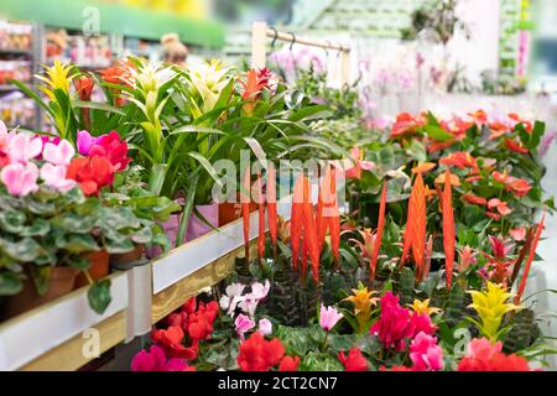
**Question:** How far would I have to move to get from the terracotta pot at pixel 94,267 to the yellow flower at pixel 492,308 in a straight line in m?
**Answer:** ~0.73 meters

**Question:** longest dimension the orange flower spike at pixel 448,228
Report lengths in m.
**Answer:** ~0.23 meters

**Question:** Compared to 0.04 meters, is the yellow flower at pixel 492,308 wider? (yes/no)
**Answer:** yes

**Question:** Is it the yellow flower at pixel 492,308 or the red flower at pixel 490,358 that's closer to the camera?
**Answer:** the red flower

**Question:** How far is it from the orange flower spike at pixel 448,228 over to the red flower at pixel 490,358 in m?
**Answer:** ~0.43 meters

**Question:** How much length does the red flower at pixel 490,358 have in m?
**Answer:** ~0.10 meters

